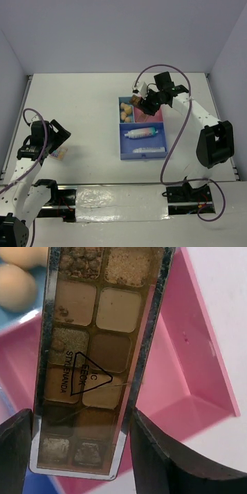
1. Report the depth value at the point at (x=243, y=403).
33.8 centimetres.
2. Report the depth value at the point at (x=15, y=486).
10.7 centimetres.
3. Report the depth value at the brown eyeshadow palette near (x=95, y=342).
12.2 centimetres.
